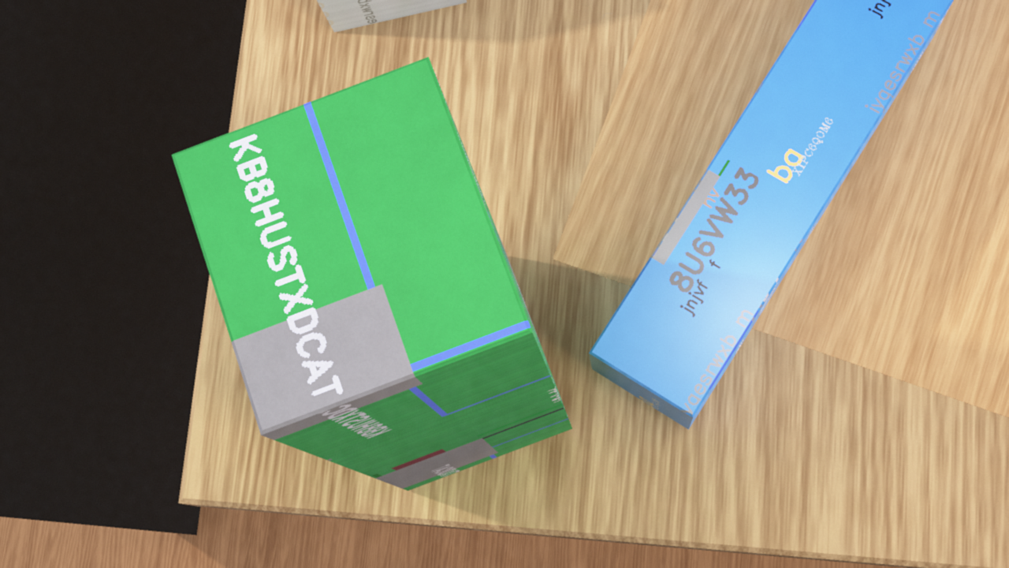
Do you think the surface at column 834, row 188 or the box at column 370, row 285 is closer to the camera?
the box at column 370, row 285
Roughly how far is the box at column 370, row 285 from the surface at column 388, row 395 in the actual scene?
0.026 metres
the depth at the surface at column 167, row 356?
1.119 metres
